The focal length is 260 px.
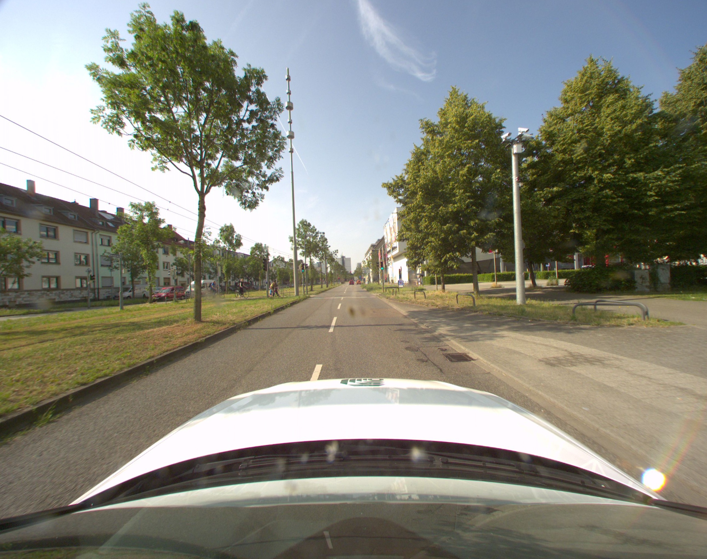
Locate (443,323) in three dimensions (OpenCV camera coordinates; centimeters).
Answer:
(276, 145, 862)

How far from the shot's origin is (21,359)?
5248 millimetres

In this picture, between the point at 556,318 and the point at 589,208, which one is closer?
the point at 556,318

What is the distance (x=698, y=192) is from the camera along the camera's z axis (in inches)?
540

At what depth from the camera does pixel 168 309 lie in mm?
16231

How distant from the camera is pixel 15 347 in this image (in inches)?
266

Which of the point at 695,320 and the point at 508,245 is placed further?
the point at 508,245

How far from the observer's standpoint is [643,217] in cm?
1334

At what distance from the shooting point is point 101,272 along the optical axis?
129 ft

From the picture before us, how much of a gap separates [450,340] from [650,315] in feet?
20.7

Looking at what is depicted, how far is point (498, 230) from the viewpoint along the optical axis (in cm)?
1407

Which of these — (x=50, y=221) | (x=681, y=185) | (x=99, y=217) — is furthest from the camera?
(x=99, y=217)

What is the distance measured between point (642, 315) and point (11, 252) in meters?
37.6

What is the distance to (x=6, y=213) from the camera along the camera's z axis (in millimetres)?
28303

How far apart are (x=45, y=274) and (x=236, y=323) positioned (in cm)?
4110

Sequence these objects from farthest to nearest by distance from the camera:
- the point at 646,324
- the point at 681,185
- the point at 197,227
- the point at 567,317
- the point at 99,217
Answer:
the point at 99,217, the point at 681,185, the point at 197,227, the point at 567,317, the point at 646,324

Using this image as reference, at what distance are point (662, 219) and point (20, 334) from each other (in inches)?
1045

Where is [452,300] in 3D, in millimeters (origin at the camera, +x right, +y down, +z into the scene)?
(4859, 1165, 13702)

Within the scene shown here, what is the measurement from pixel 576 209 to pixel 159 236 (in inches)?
1139

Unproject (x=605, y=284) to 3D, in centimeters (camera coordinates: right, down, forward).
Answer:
(1299, 35, 1387)

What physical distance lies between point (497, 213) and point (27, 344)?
17.8 meters

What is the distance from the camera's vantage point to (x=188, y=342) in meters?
6.13

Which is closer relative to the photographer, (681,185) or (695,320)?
(695,320)
